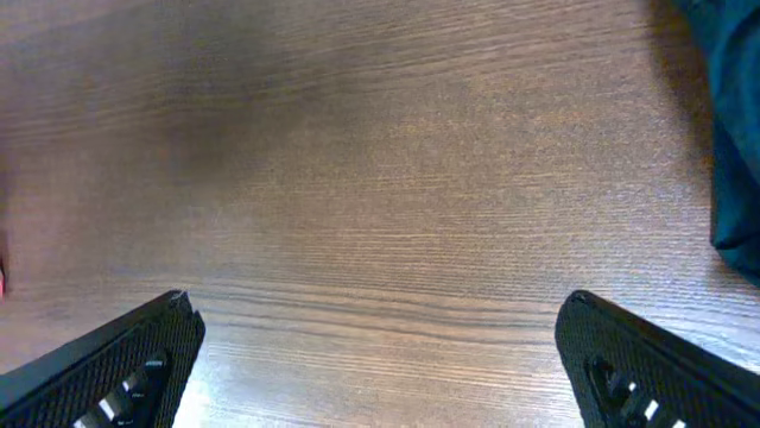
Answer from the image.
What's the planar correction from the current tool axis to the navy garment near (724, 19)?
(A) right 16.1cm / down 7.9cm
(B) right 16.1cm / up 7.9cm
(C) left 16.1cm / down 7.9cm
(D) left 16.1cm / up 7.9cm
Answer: B
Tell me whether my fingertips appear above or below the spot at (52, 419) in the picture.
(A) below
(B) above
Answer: B
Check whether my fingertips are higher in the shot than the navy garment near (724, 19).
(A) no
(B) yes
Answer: A
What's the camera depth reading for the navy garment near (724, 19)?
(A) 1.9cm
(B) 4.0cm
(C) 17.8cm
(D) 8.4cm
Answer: C
